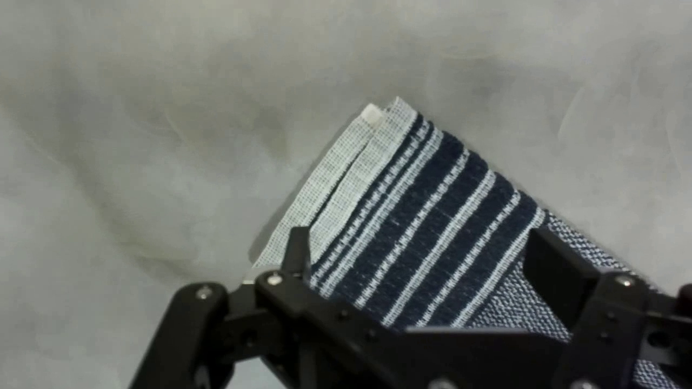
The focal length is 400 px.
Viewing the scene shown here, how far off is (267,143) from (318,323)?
0.147 m

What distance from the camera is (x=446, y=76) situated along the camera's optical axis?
21.8cm

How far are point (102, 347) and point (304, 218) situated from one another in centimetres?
14.6

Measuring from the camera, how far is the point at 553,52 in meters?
0.220

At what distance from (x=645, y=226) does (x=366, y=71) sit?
199mm

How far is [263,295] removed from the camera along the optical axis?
0.109m

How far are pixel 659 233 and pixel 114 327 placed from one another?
339 mm

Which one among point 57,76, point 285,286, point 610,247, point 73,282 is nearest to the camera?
point 285,286

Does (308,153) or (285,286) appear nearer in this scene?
(285,286)

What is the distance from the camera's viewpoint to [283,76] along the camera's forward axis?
0.695ft

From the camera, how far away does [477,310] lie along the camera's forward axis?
235 millimetres

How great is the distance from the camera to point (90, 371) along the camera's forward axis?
0.239 meters

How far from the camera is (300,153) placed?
0.221m

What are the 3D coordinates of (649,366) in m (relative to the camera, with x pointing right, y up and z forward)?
(0.193, -0.108, 0.253)

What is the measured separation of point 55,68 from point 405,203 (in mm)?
194

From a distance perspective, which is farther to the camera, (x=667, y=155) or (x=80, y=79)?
(x=667, y=155)

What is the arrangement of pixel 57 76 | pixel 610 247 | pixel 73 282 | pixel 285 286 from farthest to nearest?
pixel 610 247 → pixel 73 282 → pixel 57 76 → pixel 285 286

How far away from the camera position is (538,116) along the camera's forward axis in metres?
0.227

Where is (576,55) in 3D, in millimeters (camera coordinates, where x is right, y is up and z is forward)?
(128, 79, 221)

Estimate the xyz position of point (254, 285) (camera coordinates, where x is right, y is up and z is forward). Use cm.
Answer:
(-2.6, -2.5, 11.3)

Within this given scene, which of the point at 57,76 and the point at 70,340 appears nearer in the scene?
the point at 57,76

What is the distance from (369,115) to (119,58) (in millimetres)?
132

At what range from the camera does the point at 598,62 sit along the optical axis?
8.78 inches
